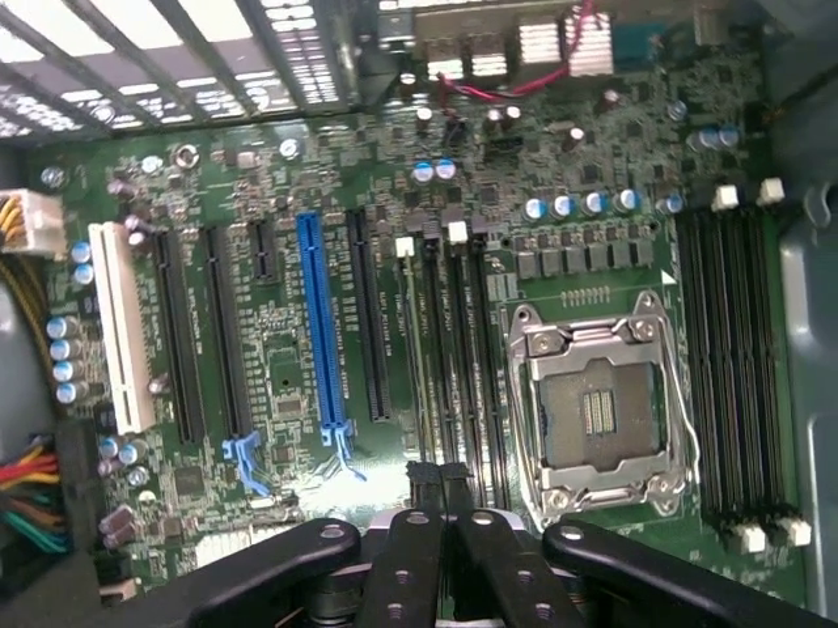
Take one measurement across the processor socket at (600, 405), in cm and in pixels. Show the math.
Real span ≈ 8.4 cm
Edge pixels: (591, 319), (612, 505)
Span in pixels = √((612 − 591)² + (505 − 319)²) = 187 px
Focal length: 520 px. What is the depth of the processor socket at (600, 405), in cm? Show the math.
Depth = focal length × real span ÷ span in pixels = 520 × 8.4 ÷ 187 = 23.4 cm
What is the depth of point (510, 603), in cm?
7.5
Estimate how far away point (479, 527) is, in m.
0.105
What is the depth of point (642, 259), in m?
0.223
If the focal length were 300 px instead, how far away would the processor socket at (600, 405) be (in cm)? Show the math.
Depth = focal length × real span ÷ span in pixels = 300 × 8.4 ÷ 187 = 13.5 cm
